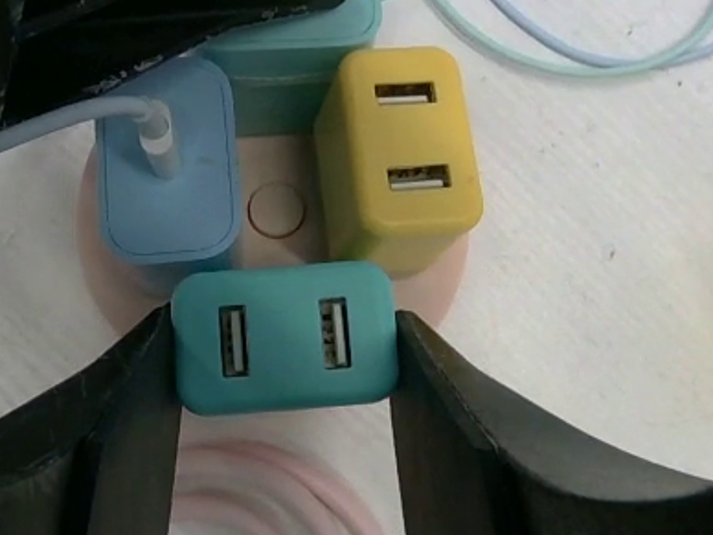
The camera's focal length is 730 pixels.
Printed on a clear overhead transparency and flipped over, which side of the blue plug at (169,166) would the yellow plug at (399,157) show up on, left or right?
Left

Poking the blue plug at (169,166) so it moves away from the image's vertical centre line: left or right side?
Right

Copying the photo's arrangement of the round pink socket and the yellow plug at (399,157) onto a shelf, which side would the round pink socket occupy, left or right?
Left

Treating the picture as a map oriented with north at the top, which is further south: the teal plug at (283,337) or the round pink socket?
The teal plug

